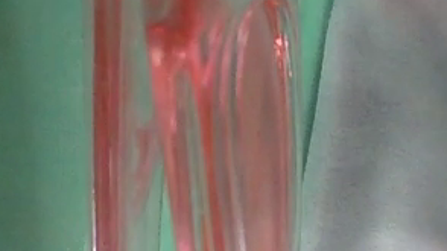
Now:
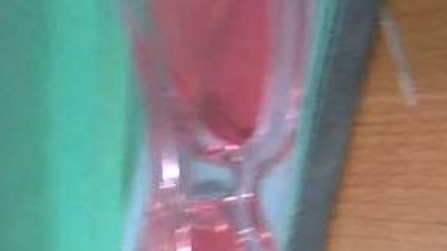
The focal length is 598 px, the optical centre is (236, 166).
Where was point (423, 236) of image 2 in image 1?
out of view
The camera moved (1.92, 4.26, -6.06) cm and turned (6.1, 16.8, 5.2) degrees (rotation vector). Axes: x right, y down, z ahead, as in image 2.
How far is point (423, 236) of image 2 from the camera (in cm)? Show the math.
In image 1: out of view, so can't triangulate
Depth ≈ 13.5 cm
